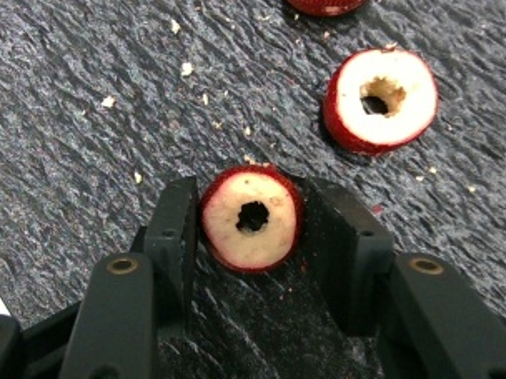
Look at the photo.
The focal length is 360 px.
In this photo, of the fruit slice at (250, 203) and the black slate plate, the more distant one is the black slate plate.
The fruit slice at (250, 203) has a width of 0.9 inches.
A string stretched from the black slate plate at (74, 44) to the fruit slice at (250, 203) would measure 3.4 inches.
